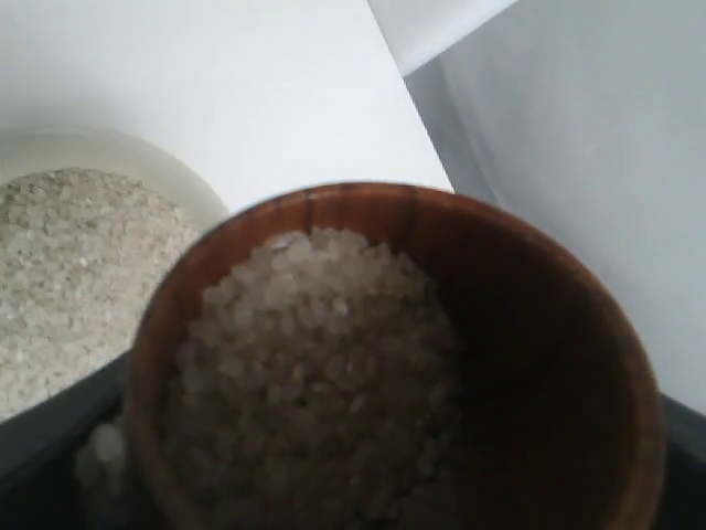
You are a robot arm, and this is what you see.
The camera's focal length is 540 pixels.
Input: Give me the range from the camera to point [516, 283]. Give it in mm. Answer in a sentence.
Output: Its depth is about 97 mm.
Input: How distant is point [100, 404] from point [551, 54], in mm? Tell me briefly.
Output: Approximately 371 mm.
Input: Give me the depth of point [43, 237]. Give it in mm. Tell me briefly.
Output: 200 mm from the camera.
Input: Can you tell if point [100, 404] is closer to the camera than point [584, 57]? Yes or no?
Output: yes
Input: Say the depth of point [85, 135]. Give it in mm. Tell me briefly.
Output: Around 216 mm.
